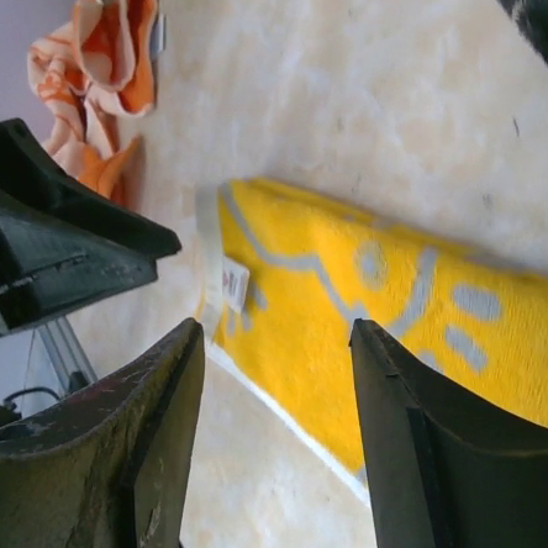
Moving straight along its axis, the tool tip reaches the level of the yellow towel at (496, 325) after 2 cm.
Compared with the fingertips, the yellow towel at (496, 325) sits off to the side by 8 cm right.
